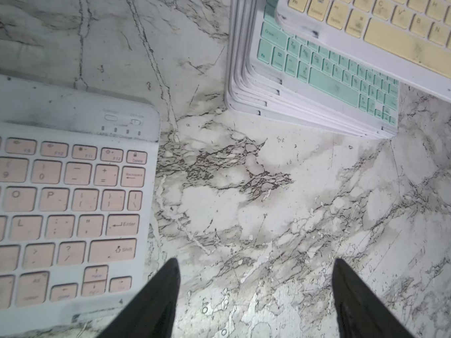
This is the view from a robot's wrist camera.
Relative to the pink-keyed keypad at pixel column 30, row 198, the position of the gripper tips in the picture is lower.
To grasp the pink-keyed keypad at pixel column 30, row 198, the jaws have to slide left.
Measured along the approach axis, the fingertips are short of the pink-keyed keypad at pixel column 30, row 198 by 0.048 metres.
